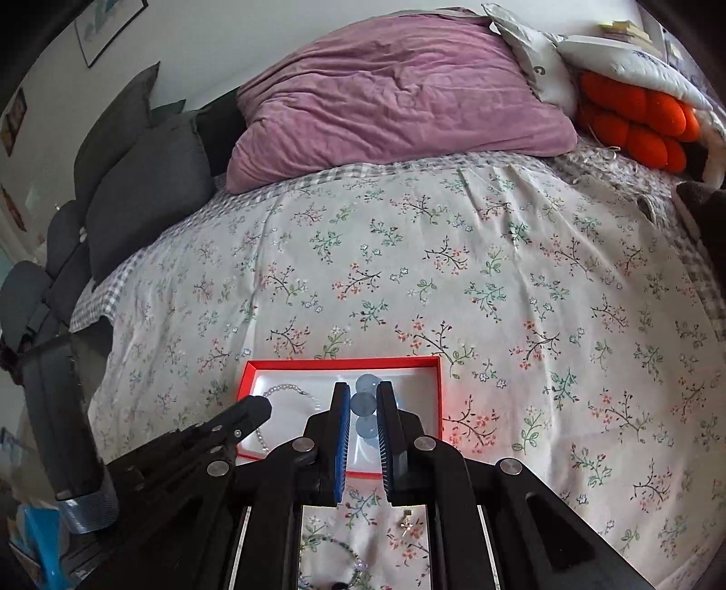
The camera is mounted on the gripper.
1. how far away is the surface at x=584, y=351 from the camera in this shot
approx. 21.8 cm
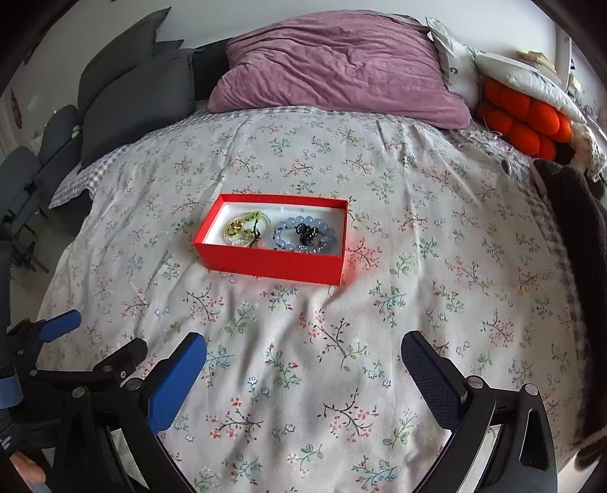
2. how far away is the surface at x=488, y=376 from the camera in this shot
approx. 18.3 cm
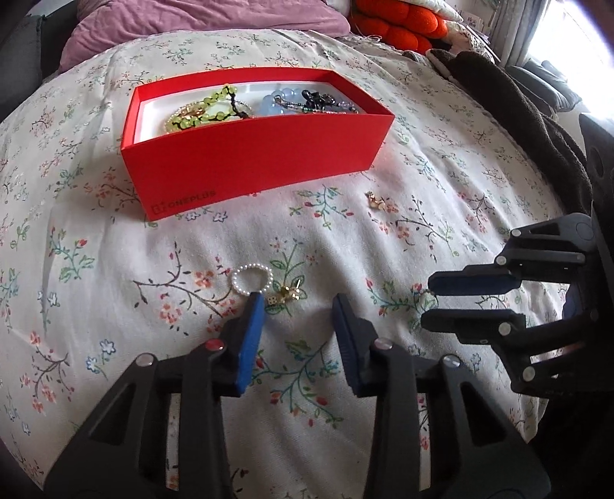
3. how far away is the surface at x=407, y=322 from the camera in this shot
approx. 12.2 cm
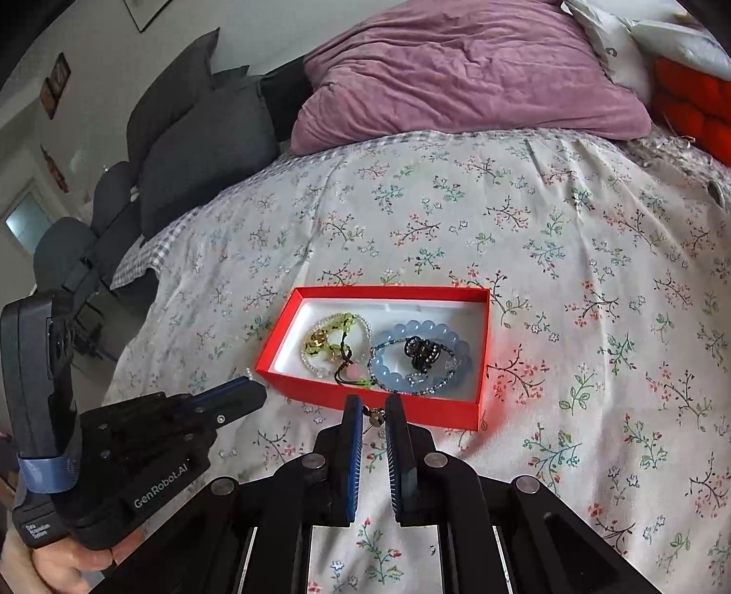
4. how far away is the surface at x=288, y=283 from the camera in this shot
approx. 36.8 cm
